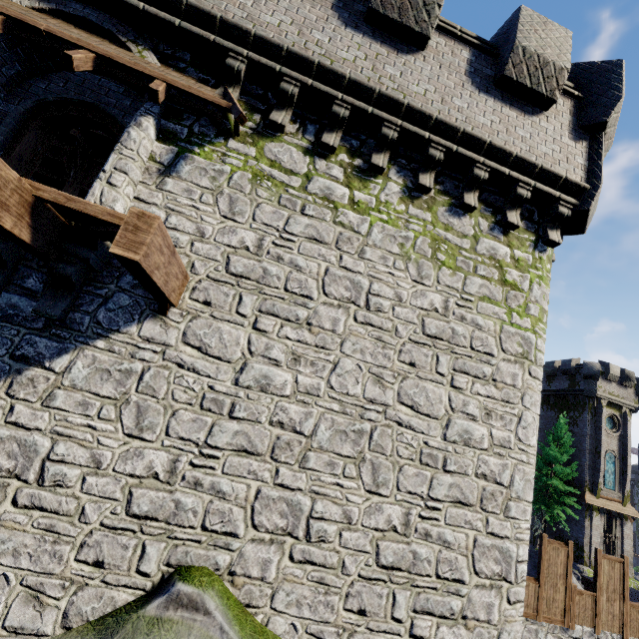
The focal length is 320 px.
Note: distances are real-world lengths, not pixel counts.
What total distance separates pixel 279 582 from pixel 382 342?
146 inches

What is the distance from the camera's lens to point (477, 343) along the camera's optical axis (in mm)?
5836

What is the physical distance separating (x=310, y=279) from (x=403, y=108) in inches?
151

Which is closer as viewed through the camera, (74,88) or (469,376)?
(469,376)

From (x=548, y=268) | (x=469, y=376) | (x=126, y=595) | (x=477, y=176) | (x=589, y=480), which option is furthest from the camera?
(x=589, y=480)

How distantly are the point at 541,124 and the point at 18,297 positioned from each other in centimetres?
1001

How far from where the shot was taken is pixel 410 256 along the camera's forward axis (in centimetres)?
594

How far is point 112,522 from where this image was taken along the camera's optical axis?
13.3ft

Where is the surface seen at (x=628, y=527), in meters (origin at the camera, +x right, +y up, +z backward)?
(31.10, -20.95, -32.16)

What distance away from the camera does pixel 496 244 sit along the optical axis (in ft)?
21.2

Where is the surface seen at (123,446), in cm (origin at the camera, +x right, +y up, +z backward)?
(-262, -170, -427)

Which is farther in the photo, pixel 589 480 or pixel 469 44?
pixel 589 480

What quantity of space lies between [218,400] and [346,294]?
2.67 metres

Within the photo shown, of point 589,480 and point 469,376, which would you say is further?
point 589,480

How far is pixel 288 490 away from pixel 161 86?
20.8 feet

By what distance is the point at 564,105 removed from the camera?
7156 millimetres

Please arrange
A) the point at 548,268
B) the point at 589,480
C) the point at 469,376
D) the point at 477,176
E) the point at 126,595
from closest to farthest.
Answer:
the point at 126,595
the point at 469,376
the point at 477,176
the point at 548,268
the point at 589,480

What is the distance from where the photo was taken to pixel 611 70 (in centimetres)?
718

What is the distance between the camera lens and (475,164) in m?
6.33

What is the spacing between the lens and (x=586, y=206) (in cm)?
657

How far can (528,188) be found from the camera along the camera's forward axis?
6.48m

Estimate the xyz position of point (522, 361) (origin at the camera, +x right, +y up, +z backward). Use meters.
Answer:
(3.79, -0.79, -5.96)

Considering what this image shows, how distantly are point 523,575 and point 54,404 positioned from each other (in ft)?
24.7
